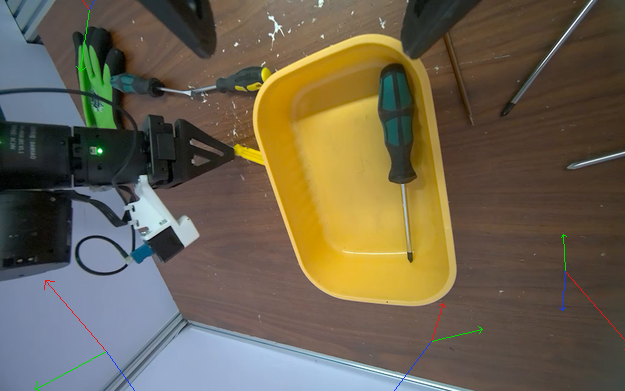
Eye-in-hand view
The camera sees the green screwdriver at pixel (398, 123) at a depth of 205 mm.
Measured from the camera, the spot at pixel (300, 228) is 275 mm away.
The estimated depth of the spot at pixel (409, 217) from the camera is 263 mm.
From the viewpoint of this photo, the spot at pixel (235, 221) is 399 mm away.
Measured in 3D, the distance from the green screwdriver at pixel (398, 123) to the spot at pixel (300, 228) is 158 mm.
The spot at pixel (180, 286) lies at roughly 579 mm from the camera.
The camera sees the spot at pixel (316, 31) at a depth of 237 mm.
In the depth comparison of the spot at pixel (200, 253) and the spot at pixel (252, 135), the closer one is the spot at pixel (252, 135).
